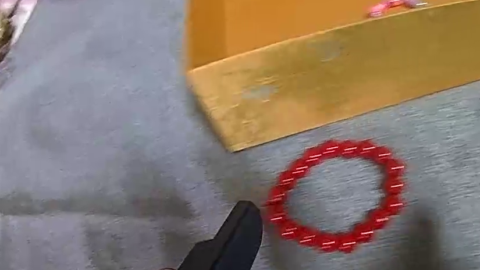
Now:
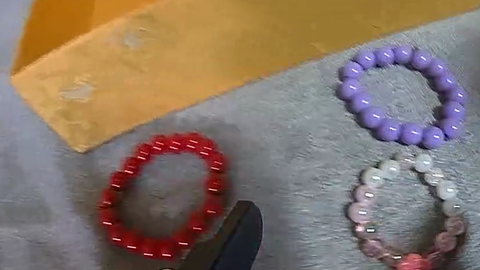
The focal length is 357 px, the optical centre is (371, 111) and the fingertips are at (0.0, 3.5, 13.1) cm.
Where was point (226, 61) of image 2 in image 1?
[396, 80]
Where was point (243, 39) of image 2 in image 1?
[414, 63]
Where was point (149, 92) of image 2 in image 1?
[326, 100]
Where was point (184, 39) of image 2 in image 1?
[374, 56]
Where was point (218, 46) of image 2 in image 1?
[393, 66]
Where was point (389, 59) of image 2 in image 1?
out of view
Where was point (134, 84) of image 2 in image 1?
[315, 91]
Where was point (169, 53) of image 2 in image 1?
[354, 68]
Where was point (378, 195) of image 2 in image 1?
out of view
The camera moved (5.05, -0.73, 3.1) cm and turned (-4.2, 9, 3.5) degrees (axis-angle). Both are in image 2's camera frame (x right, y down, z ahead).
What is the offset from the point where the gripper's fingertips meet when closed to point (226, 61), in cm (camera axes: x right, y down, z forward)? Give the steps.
Same point in image 1: (396, 80)
Lens distortion: too large to triangulate
Depth ≈ 15.0 cm
Right of the camera ≈ -6.5 cm
Down from the camera ≈ -2.2 cm
Offset = (right, down, depth) - fingertips = (-6.5, -2.2, 15.0) - (0.0, 3.5, 13.1) = (-6.5, -5.7, 1.9) cm
Between the fingers? no
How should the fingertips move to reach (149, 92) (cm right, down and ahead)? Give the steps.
Same point in image 1: (326, 100)
Lens distortion: too large to triangulate
Depth ≈ 13.9 cm
Right of the camera ≈ -10.1 cm
Down from the camera ≈ -0.9 cm
Offset = (right, down, depth) - fingertips = (-10.1, -0.9, 13.9) - (0.0, 3.5, 13.1) = (-10.1, -4.4, 0.8) cm
Between the fingers? no
